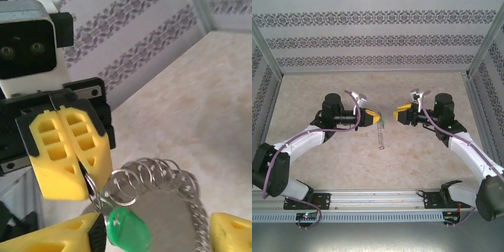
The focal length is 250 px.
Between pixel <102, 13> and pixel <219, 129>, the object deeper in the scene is pixel <102, 13>.
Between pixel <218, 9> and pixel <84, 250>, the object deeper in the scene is pixel <218, 9>.
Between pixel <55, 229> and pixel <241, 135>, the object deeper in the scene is pixel <241, 135>.
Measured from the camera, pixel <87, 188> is 151 millimetres away.
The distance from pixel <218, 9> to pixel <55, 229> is 843 millimetres.
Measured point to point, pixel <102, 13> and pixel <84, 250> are 743 millimetres apart.
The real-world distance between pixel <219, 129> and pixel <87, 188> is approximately 376 millimetres.
